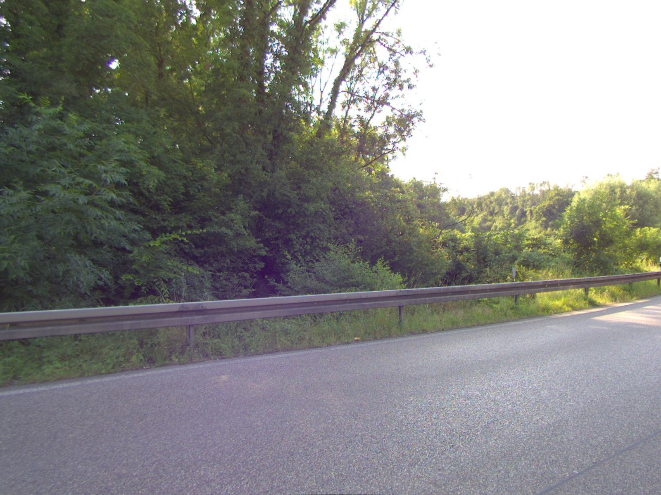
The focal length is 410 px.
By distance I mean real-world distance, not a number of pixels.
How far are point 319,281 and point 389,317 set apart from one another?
3906 mm

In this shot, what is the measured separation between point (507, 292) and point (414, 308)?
2.83 m

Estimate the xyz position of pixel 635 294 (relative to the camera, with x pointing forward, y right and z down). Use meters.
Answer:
(13.98, 10.69, 1.60)

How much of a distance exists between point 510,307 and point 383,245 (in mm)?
8564

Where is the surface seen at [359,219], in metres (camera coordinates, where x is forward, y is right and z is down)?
(17.04, 1.23, -1.13)

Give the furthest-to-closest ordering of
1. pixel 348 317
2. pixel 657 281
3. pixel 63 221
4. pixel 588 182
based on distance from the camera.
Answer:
pixel 588 182
pixel 657 281
pixel 348 317
pixel 63 221

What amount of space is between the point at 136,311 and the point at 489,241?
70.8 ft

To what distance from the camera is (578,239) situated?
60.7 ft

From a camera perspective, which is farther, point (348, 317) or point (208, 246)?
point (208, 246)

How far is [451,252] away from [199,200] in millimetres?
14481

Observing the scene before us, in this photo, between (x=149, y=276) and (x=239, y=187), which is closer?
(x=149, y=276)

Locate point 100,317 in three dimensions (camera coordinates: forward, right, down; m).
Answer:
(5.23, -2.91, 0.86)

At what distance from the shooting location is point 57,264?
601cm

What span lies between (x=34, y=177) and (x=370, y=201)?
471 inches

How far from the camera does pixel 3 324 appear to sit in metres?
4.74

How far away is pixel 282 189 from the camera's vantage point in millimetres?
13632

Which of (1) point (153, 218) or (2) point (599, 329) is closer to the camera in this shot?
(2) point (599, 329)

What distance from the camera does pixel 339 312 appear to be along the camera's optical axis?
26.5 feet

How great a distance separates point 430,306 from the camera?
9078 mm

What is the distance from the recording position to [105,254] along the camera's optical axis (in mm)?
8103

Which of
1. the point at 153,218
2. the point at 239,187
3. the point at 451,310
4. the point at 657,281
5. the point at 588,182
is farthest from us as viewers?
the point at 588,182

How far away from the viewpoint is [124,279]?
8.28 m

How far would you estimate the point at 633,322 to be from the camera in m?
8.47
